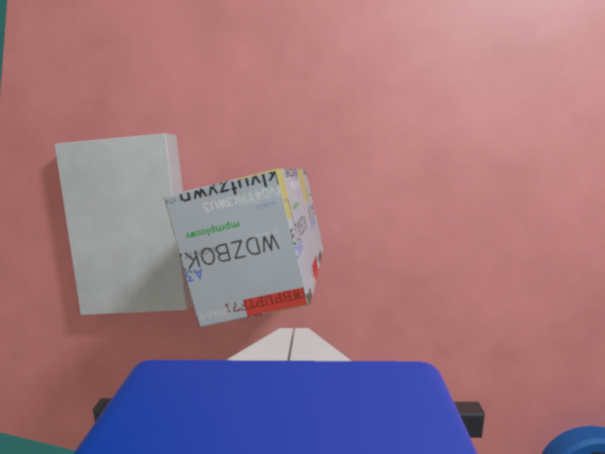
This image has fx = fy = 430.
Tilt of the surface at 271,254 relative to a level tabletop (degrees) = 0
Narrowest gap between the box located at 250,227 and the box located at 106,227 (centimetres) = 5.1
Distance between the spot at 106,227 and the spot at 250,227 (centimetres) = 20.8
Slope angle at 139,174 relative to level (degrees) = 0
